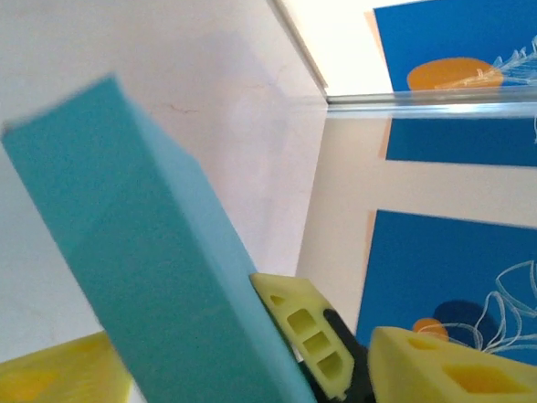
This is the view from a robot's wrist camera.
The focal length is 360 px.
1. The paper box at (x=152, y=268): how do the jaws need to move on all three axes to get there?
2.2 cm to the left, 2.7 cm up and 0.5 cm back
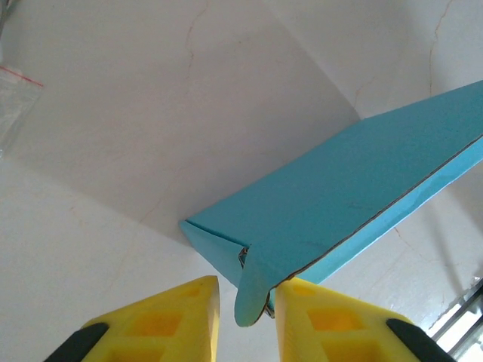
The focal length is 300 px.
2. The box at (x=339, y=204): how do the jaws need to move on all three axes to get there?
4.1 cm to the right, 0.7 cm up and 4.3 cm forward
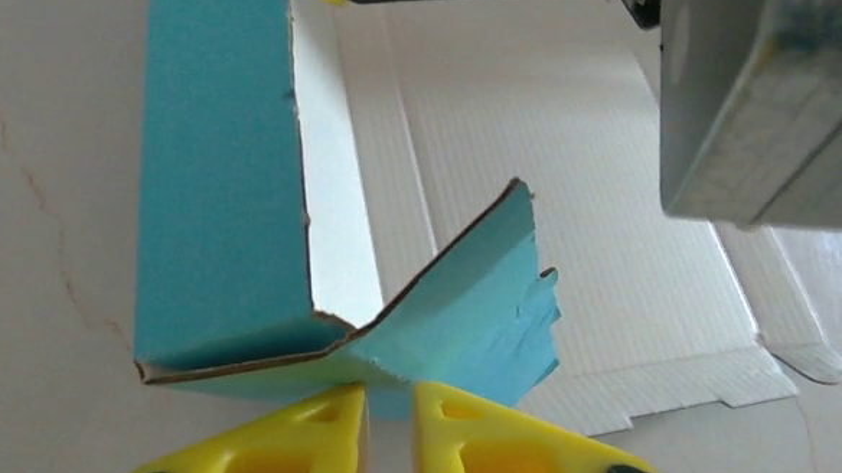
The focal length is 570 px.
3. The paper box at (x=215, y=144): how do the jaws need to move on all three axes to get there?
2.6 cm to the left, 4.4 cm up and 0.8 cm forward
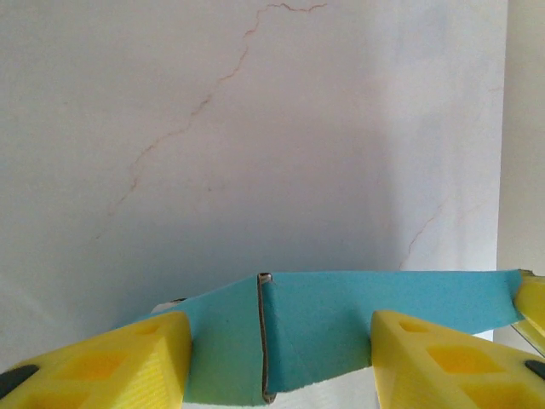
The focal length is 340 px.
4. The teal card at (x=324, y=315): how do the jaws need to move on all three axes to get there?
1.2 cm to the right, 0.6 cm up and 0.1 cm back
